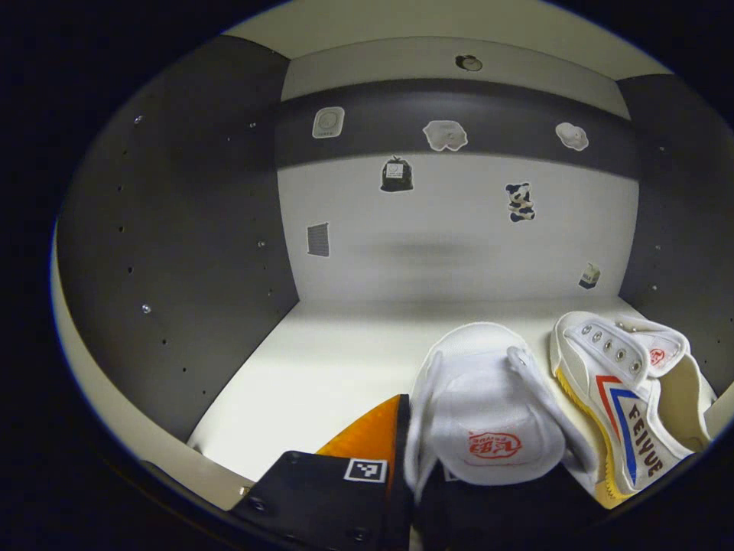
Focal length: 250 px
Operator: Find the distance between the spot at pixel (453,276) and the camera. Use inches. Digits only.
Robot: 11.9
Operator: Any idea how far the spot at pixel (294,321) is from the spot at pixel (466,249)? Use inches. Digits only.
Robot: 9.7
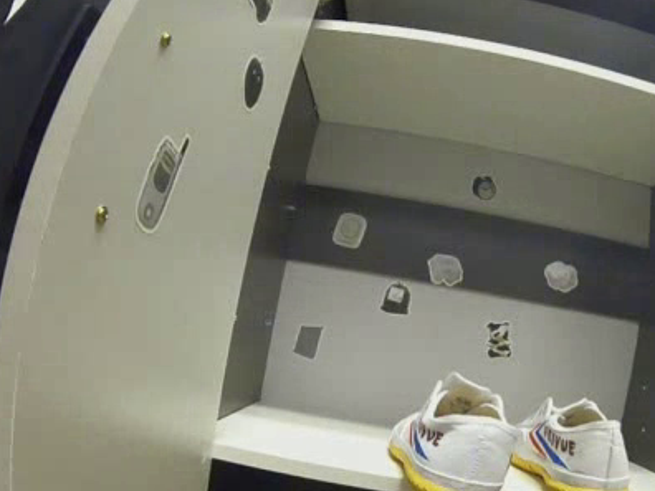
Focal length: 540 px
Operator: Find the distance between the spot at pixel (88,76) and the camera. Use inches. Digits only.
Robot: 7.5
Operator: Any idea how far the spot at pixel (631,252) is from the spot at pixel (136,336)? Use inches. Digits only.
Robot: 27.6
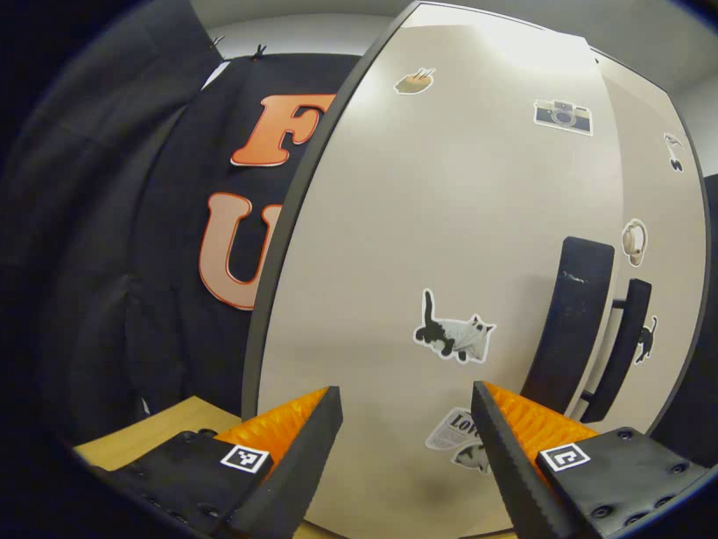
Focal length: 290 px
Operator: Find the distance between the spot at pixel (331,166) and the camera. Use inches. Digits only.
Robot: 9.3
Operator: Any idea how far the spot at pixel (331,166) is from the spot at pixel (439,266)? Use inches. Digits only.
Robot: 5.6
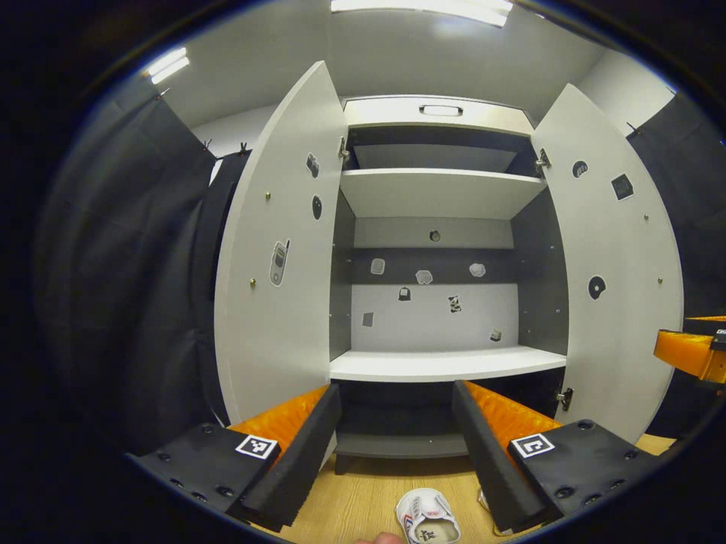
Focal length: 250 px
Operator: Find the distance between the spot at pixel (345,165) and the camera. Use inches. Digits only.
Robot: 22.5
Operator: Any idea how far the spot at pixel (364,223) is from the spot at pixel (521,231)? Use inches. Digits only.
Robot: 19.5
